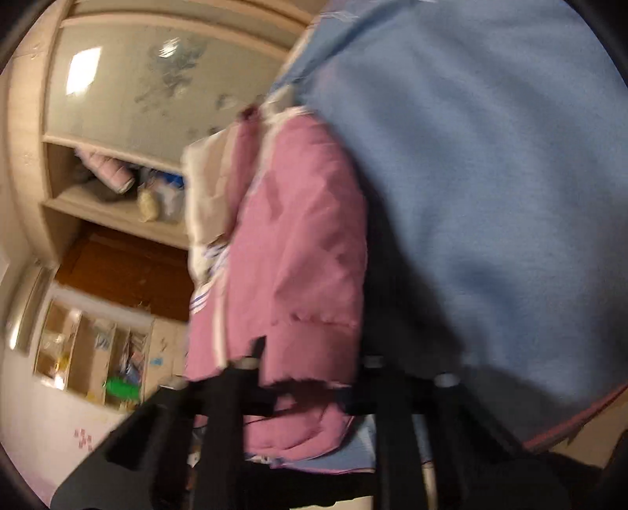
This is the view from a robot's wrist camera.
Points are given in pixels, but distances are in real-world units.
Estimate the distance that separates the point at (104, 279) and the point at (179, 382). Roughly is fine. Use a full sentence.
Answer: Between the point at (104, 279) and the point at (179, 382), the distance is 97 inches.
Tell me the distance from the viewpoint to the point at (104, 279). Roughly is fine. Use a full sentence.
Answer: The camera's distance to the point at (104, 279) comes out to 65 inches.
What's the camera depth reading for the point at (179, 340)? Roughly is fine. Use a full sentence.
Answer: The camera is separated from the point at (179, 340) by 62 inches.
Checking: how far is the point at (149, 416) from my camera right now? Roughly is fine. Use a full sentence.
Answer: The camera is separated from the point at (149, 416) by 2 inches.
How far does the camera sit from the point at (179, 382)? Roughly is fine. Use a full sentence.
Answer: The point at (179, 382) has a depth from the camera of 3 inches.
